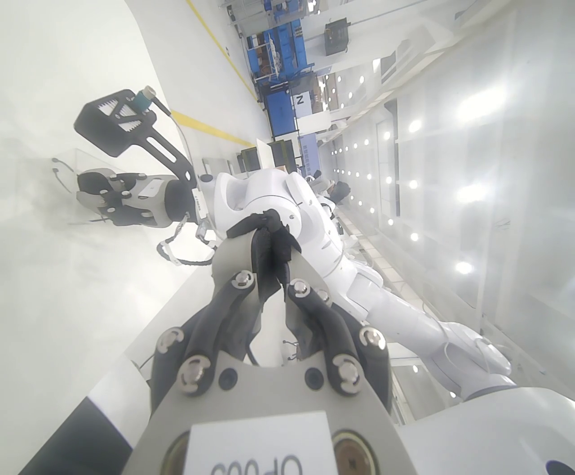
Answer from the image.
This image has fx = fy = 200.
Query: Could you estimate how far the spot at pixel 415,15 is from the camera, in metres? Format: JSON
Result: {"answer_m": 3.93}
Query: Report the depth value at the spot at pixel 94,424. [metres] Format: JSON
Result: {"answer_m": 0.50}
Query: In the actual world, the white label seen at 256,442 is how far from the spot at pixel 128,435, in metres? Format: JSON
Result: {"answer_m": 0.86}
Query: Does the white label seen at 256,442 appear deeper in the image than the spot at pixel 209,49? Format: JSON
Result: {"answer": false}
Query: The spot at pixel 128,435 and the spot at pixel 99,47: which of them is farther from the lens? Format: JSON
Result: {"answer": "spot at pixel 128,435"}
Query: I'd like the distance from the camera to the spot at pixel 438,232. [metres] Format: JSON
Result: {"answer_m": 4.52}
